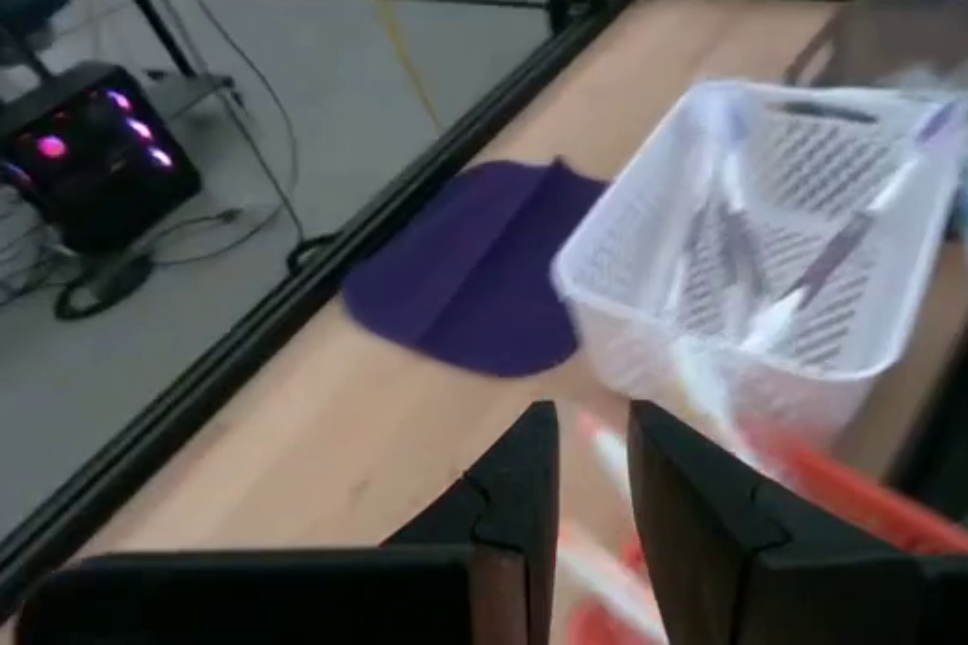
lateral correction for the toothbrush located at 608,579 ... Right 0.016 m.
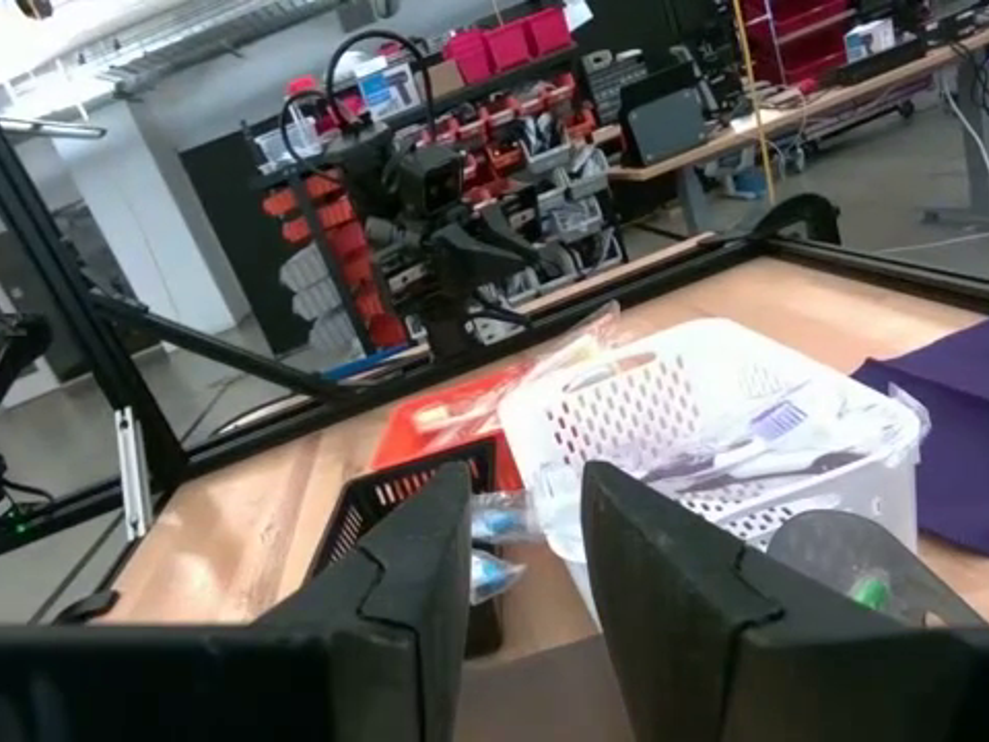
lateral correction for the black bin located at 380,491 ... Left 0.066 m.
